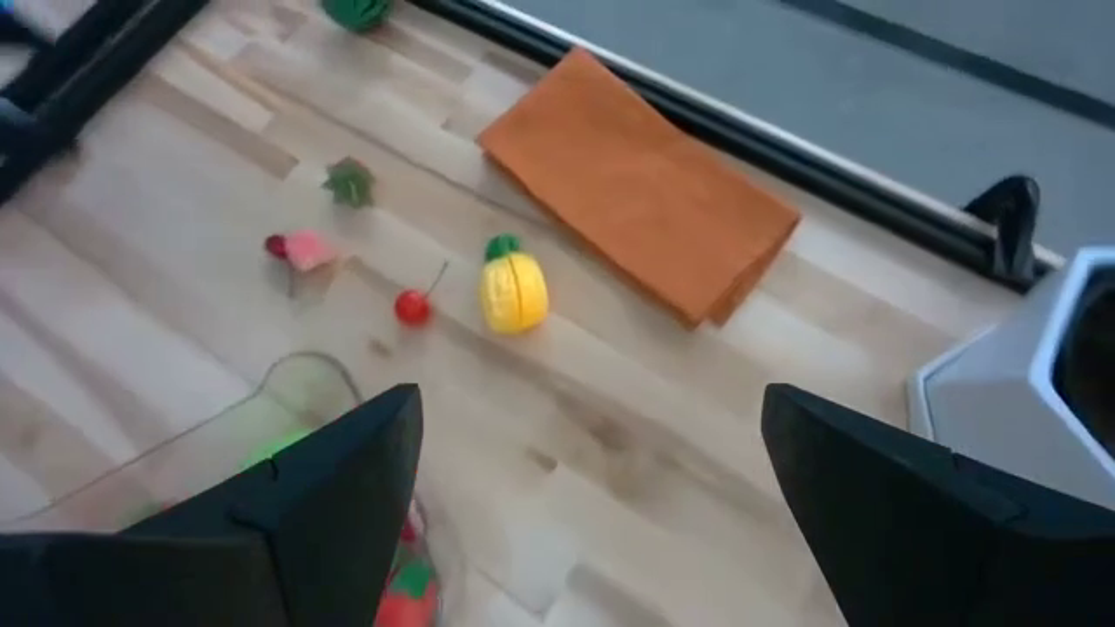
**Question:** Which of these is tinier in real life, the yellow toy pineapple or the orange cloth at (668, 209)?
**Answer:** The yellow toy pineapple

**Question:** what's the camera-frame offset from the orange cloth at (668, 209) to the yellow toy pineapple at (513, 281) (left/right, up/down, forward/back)? (in centimeters) No need to be exact.
**Answer:** Left by 11 cm, then down by 6 cm, then back by 5 cm

